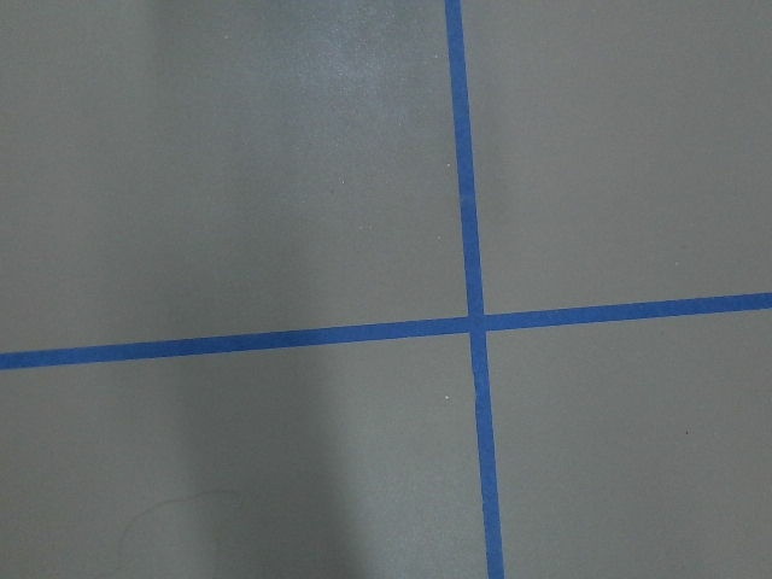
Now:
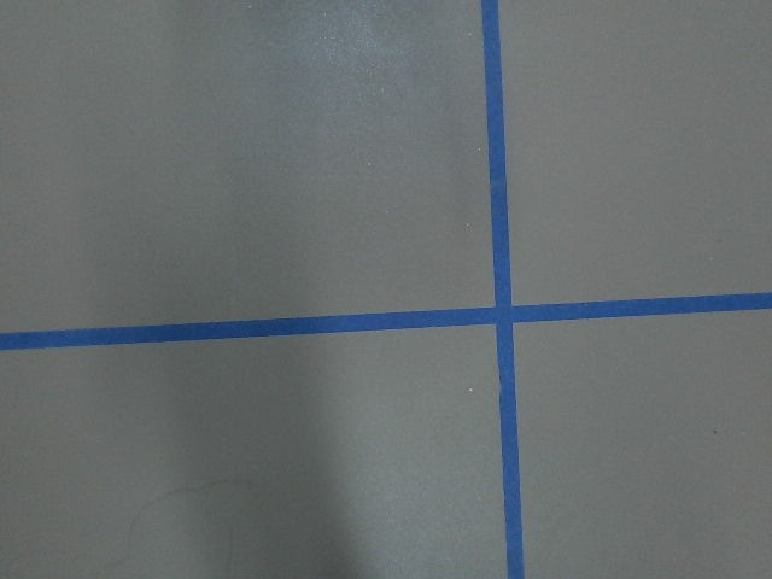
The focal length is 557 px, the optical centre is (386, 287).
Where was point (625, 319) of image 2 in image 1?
[594, 324]
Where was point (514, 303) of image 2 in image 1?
[486, 312]
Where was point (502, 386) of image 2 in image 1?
[477, 393]
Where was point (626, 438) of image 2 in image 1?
[600, 441]
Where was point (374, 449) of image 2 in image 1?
[355, 457]
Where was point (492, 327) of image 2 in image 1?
[466, 336]
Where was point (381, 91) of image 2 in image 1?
[353, 112]
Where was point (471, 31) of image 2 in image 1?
[437, 54]
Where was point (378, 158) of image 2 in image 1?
[351, 177]
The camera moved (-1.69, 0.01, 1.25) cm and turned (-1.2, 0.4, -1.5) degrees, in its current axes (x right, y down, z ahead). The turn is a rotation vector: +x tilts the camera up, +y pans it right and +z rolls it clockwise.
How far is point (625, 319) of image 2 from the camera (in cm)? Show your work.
In image 1: (594, 324)
Lens distortion: small
Corrected for the turn = (594, 324) rotated by (1.2, -0.4, 1.5) degrees = (588, 318)
Disparity in x = 588 - 625 = -37 px
Pixels from centre = 588 - 386 = 202 px
Depth = (focal length * move right - pixels from centre * move ahead) / disparity = (557 * (-1.69) - 202 * 1.25) / (-37) = (-941.33 - 252.5) / (-37) = -1193.83 / (-37) = 32.3 cm
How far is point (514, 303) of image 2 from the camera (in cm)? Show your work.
In image 1: (486, 312)
Lens distortion: small
Corrected for the turn = (486, 312) rotated by (1.2, -0.4, 1.5) degrees = (481, 303)
Disparity in x = 481 - 514 = -33 px
Pixels from centre = 481 - 386 = 95 px
Depth = (focal length * move right - pixels from centre * move ahead) / disparity = (557 * (-1.69) - 95 * 1.25) / (-33) = (-941.33 - 118.75) / (-33) = -1060.08 / (-33) = 32.1 cm
